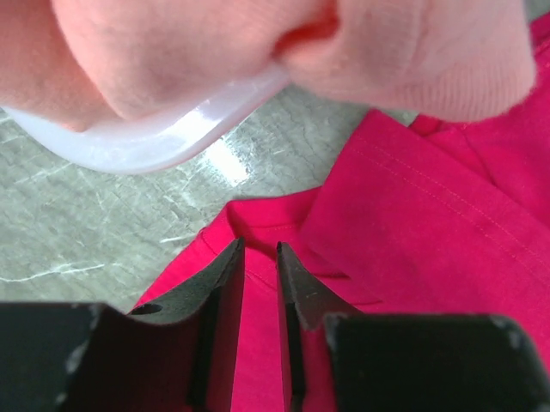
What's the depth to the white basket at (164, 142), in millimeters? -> 82 mm
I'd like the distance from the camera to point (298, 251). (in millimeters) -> 195 mm
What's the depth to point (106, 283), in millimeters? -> 233 mm
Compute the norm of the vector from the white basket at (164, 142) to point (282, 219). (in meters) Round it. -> 0.12 m
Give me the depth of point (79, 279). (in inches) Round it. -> 9 in
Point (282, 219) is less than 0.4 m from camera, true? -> Yes
